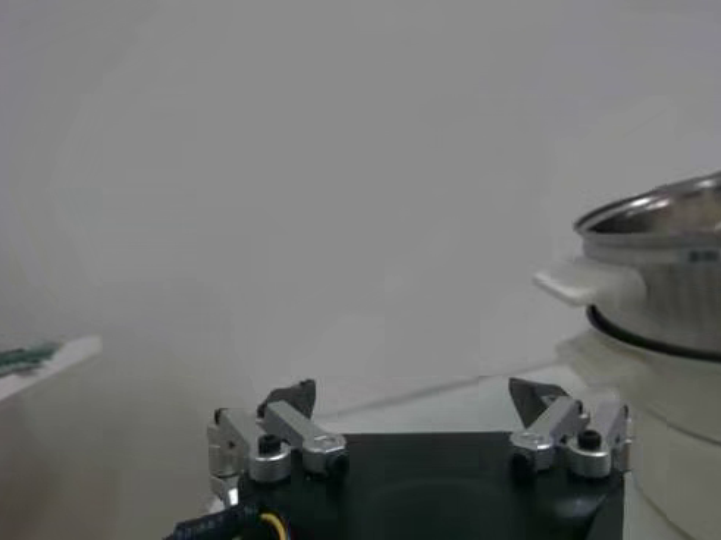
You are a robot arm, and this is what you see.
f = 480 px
[request] How far away from the viewer does the point at (482,242) sit?
A) 1.177 m
B) 0.629 m
C) 2.201 m
[reply] B
[request] Which is nearer in depth, the point at (630,272) or the point at (397,170)?
A) the point at (397,170)
B) the point at (630,272)
[reply] B
[request] Between the point at (122,436) and the point at (520,190), which is nearer the lens?
A) the point at (520,190)
B) the point at (122,436)
[reply] A
[request] How much distance separates the camera from the point at (649,410)?
A) 0.200 m
B) 0.305 m
[reply] B
[request] Depth of the point at (505,285) from the viewer?
A) 1.378 m
B) 0.937 m
C) 2.027 m
D) 0.637 m
[reply] D
